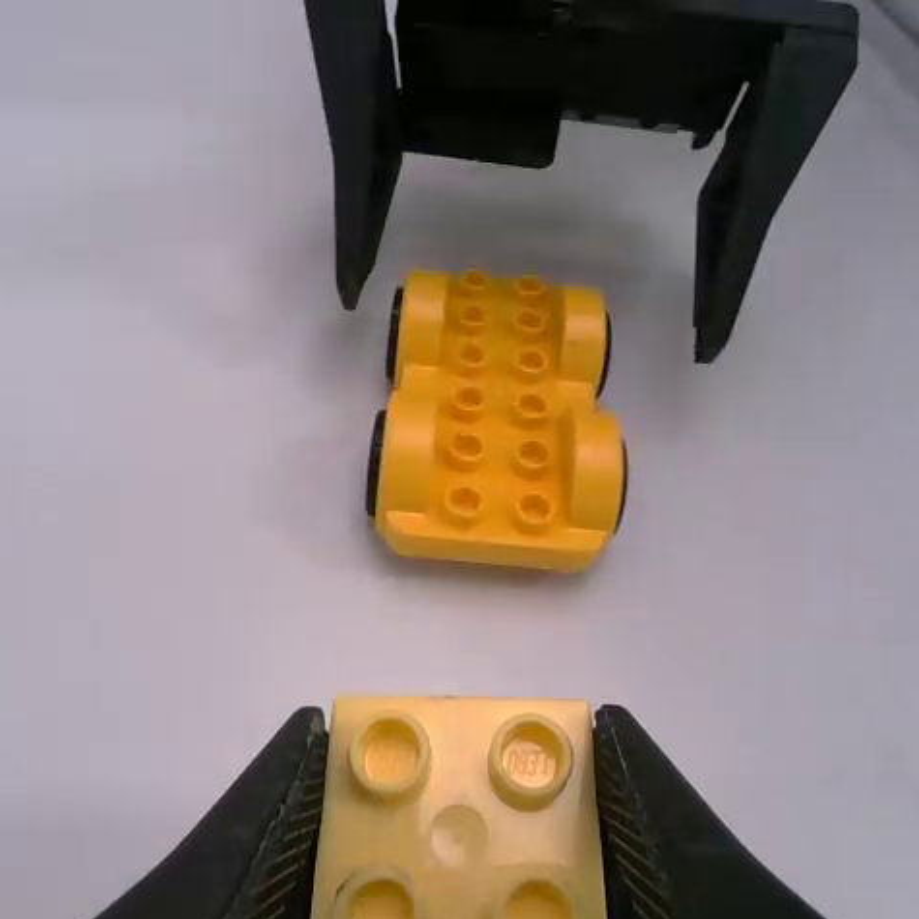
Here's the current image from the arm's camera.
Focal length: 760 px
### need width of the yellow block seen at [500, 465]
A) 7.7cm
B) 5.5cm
B

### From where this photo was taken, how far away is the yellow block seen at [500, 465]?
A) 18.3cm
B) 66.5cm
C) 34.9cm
A

